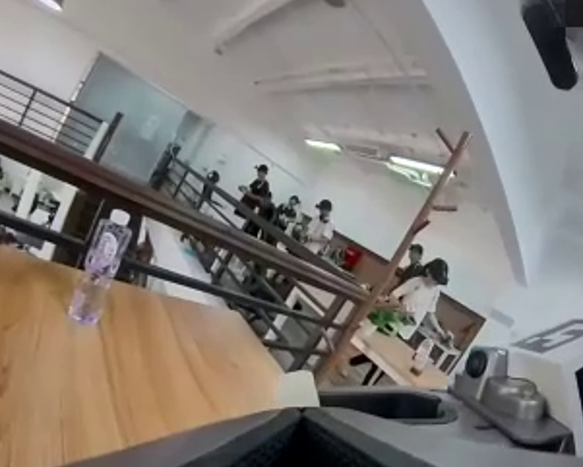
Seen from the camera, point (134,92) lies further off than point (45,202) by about 1.33 m.
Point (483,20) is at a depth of 1.15 m.
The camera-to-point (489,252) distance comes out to 3.88 m.
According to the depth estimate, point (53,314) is 0.45 m from the camera.
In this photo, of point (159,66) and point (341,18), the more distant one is point (159,66).
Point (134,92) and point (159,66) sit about 0.69 m from each other.
